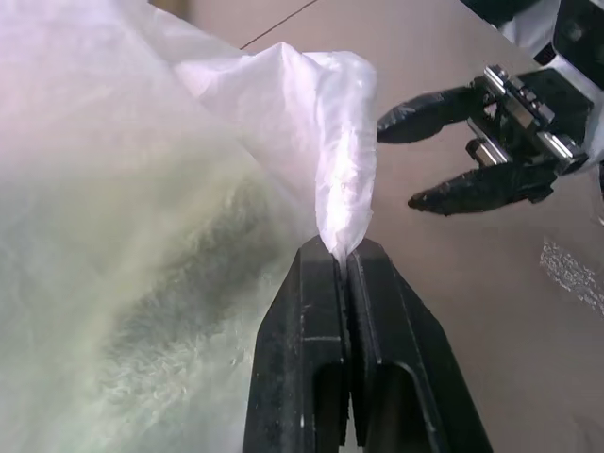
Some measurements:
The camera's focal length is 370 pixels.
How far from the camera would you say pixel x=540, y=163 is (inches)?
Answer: 7.3
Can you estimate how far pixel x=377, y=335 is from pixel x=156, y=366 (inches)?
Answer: 2.4
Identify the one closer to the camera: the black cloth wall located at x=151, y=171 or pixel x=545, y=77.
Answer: not in the image
